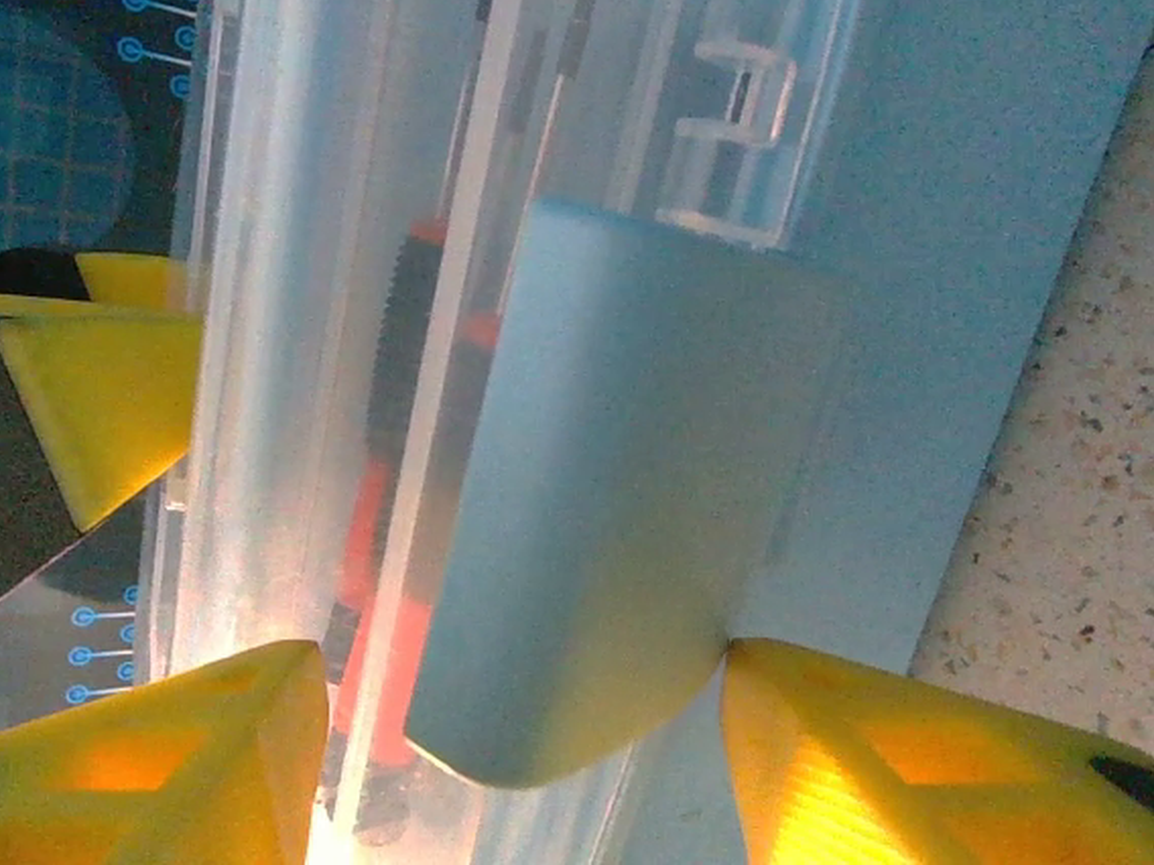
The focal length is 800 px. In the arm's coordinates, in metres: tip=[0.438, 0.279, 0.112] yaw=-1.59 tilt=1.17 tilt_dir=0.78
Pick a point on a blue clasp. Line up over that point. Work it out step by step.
Blue clasp: at (610, 541)
Where the gripper would land: (994, 639)
Offset right in the picture ≈ 0.023 m (measured in the arm's xy plane; from this camera angle, the point appears left of the landing spot)
Offset up in the picture ≈ 0.015 m
Picture right, in the arm's axes = (cos(yaw), sin(yaw)) = (cos(-1.59), sin(-1.59)) = (-0.019, -1.000)
Picture up, in the arm's axes = (-sin(yaw), cos(yaw)) = (1.000, -0.019)
Move = offset right * picture right + offset up * picture up = 0.023 * (-0.019, -1.000) + 0.015 * (1.000, -0.019) = (0.015, -0.023) m
Goal = tip + move = (0.438, 0.279) + (0.015, -0.023) = (0.453, 0.256) m
Distance to move = sqrt(0.015^2 + (-0.023)^2) = 0.027 m
Lined up before the move (within 0.02 m)? 0.027 >= 0.02, so no
